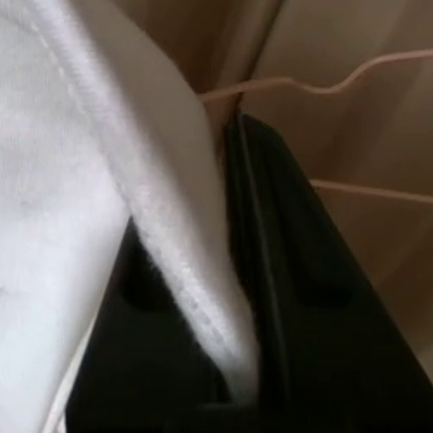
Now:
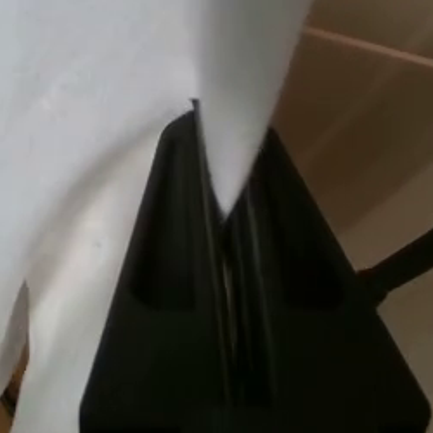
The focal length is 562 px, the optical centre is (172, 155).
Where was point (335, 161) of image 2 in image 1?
[414, 277]
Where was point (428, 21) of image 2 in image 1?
out of view
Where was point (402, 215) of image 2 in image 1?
out of view
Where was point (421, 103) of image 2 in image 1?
out of view
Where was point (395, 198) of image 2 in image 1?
out of view
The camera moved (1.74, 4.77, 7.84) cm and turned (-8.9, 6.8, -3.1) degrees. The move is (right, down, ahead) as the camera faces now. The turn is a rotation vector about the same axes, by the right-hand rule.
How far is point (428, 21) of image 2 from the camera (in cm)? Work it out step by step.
In image 1: out of view, so can't triangulate
Depth by eye: about 52.9 cm
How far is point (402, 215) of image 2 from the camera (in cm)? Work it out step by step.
In image 1: out of view, so can't triangulate
Depth by eye: about 60.4 cm
